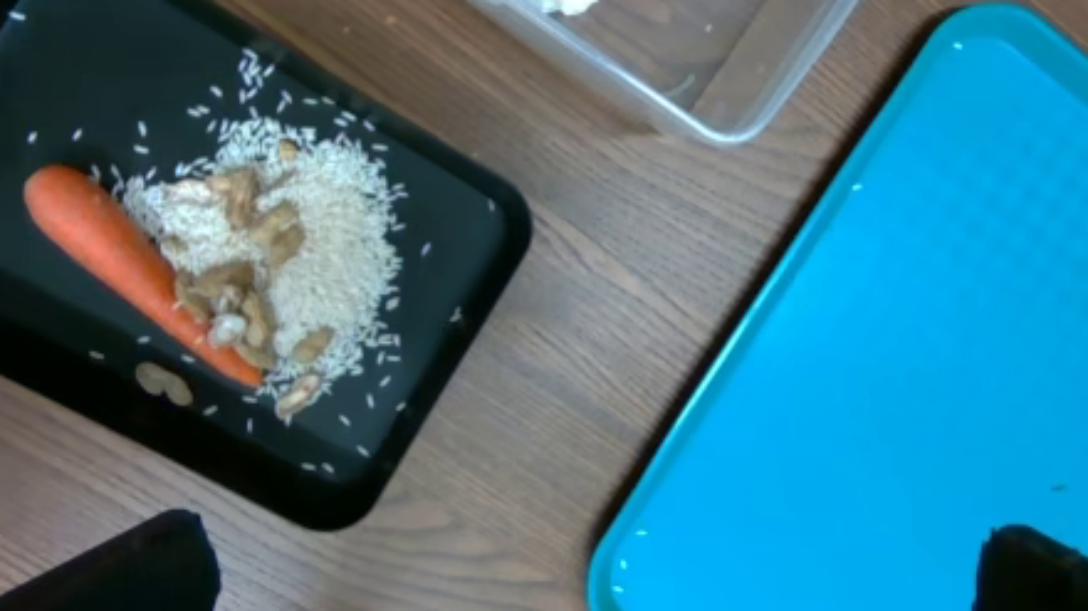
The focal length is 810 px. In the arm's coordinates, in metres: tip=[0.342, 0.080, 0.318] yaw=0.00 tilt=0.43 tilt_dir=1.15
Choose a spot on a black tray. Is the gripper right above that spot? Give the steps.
Black tray: at (55, 45)
Going straight down, the gripper lands at: (482, 298)
Offset right in the image ≈ -0.197 m
Offset up in the image ≈ 0.118 m
Image right, in the arm's axes = (cos(yaw), sin(yaw)) = (cos(0.00), sin(0.00)) = (1.000, 0.000)
Image up, in the arm's axes = (-sin(yaw), cos(yaw)) = (0.000, 1.000)
Move = offset right * image right + offset up * image up = -0.197 * (1.000, 0.000) + 0.118 * (0.000, 1.000) = (-0.197, 0.118) m
Goal = tip + move = (0.342, 0.080) + (-0.197, 0.118) = (0.145, 0.198) m
Length of the move = sqrt((-0.197)^2 + 0.118^2) = 0.230 m
Lined up (within 0.02 m)? 0.230 >= 0.02, so no
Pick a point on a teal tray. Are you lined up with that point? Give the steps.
Teal tray: at (1017, 342)
Going straight down, the gripper lands at: (482, 298)
Offset right in the image ≈ 0.308 m
Offset up in the image ≈ -0.027 m
Image right, in the arm's axes = (cos(yaw), sin(yaw)) = (cos(0.00), sin(0.00)) = (1.000, 0.000)
Image up, in the arm's axes = (-sin(yaw), cos(yaw)) = (0.000, 1.000)
Move = offset right * image right + offset up * image up = 0.308 * (1.000, 0.000) + (-0.027) * (0.000, 1.000) = (0.308, -0.027) m
Goal = tip + move = (0.342, 0.080) + (0.308, -0.027) = (0.650, 0.053) m
Length of the move = sqrt(0.308^2 + (-0.027)^2) = 0.309 m
Lined up (within 0.02 m)? 0.309 >= 0.02, so no
